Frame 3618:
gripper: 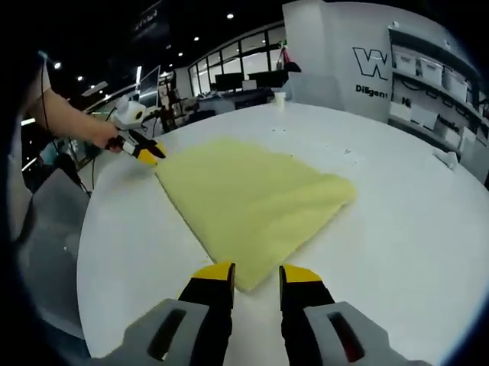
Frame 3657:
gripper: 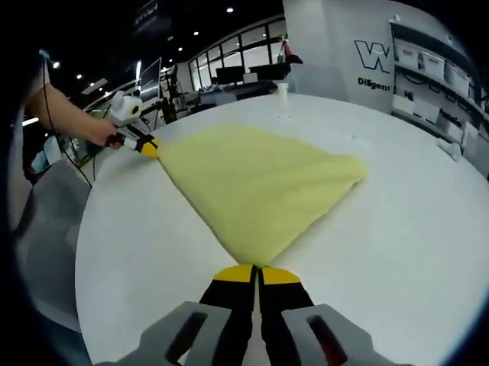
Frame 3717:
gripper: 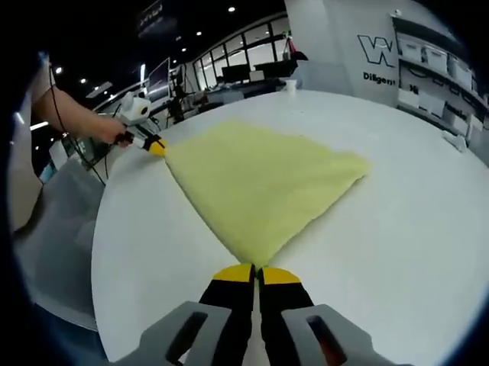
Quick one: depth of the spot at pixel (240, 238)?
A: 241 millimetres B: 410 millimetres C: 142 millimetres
C
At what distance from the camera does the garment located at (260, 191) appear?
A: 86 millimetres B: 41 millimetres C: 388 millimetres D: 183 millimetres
D
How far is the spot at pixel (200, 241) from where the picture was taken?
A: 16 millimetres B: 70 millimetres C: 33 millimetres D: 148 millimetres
D
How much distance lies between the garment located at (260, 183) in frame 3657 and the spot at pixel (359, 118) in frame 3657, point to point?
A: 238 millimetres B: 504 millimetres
B
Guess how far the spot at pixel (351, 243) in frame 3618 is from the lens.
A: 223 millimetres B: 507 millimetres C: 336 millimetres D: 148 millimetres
D
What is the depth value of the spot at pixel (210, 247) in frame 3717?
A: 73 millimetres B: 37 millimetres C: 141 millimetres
C
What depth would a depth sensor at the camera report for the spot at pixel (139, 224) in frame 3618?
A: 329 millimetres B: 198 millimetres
B
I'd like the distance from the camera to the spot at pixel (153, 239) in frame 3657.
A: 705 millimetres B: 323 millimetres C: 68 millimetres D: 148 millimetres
D
